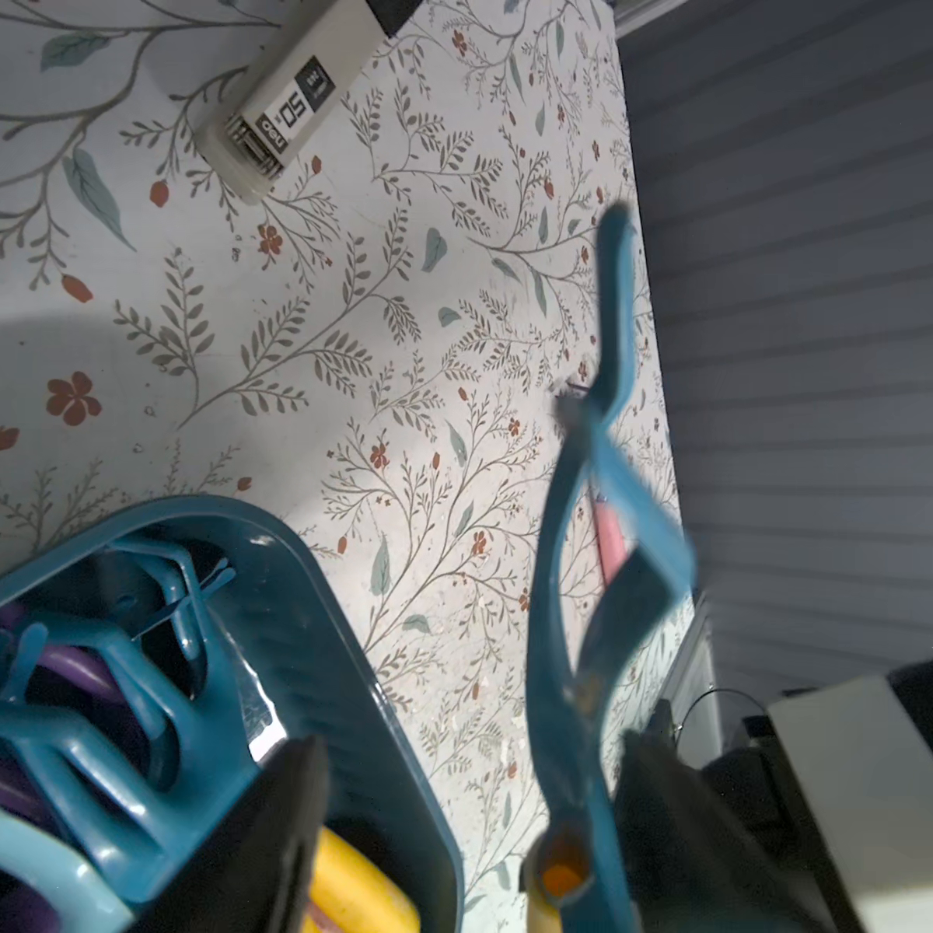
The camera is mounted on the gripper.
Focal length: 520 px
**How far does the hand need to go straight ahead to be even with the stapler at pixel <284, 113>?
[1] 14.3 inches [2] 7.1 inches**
2

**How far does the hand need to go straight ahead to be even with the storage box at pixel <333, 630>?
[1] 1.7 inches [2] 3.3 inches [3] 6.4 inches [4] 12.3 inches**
2

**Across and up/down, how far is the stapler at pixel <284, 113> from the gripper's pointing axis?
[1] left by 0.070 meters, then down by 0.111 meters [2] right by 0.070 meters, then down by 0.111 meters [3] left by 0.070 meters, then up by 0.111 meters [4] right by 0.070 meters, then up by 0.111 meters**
3

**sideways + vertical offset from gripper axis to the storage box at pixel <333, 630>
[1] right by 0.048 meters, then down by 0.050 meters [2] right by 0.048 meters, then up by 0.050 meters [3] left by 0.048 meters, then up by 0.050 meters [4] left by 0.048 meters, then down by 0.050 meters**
4

